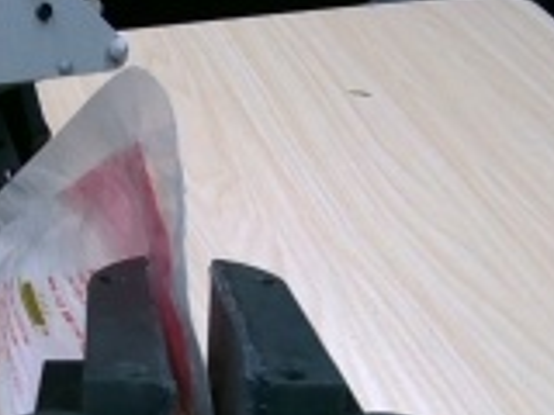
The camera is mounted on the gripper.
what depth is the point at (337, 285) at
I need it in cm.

42.3 centimeters

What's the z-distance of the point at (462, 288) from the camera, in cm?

44.1 centimeters

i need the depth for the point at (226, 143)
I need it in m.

0.492 meters

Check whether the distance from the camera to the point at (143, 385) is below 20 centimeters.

yes

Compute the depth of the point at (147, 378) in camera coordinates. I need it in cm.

7.5 centimeters

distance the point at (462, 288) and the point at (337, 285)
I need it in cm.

7.0 centimeters

